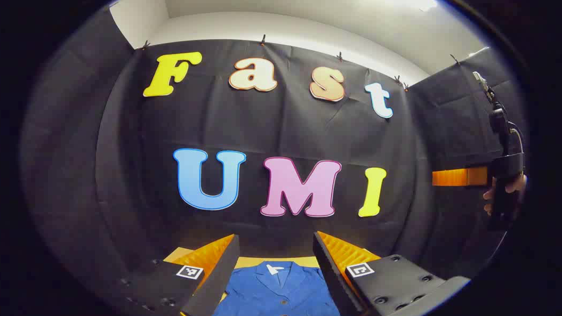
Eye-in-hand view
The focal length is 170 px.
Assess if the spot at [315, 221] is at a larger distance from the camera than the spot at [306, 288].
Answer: Yes.
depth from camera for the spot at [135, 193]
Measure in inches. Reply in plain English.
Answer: Its depth is about 25.5 in.
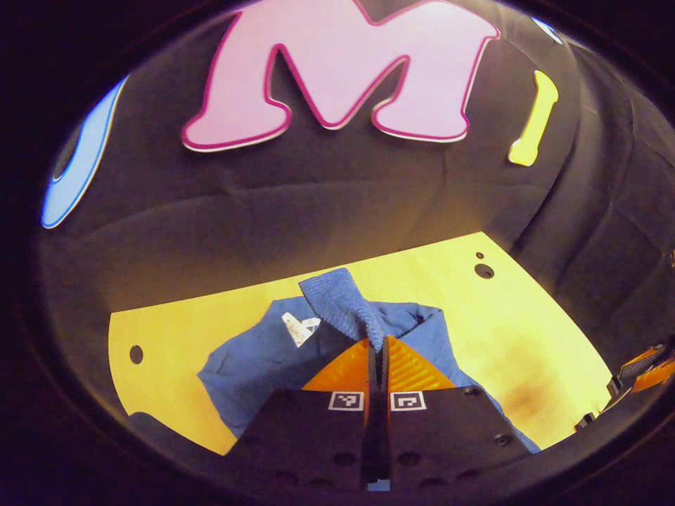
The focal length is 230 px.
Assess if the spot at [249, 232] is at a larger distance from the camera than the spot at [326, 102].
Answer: Yes.
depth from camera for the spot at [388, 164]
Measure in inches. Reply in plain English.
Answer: Its depth is about 10.8 in.
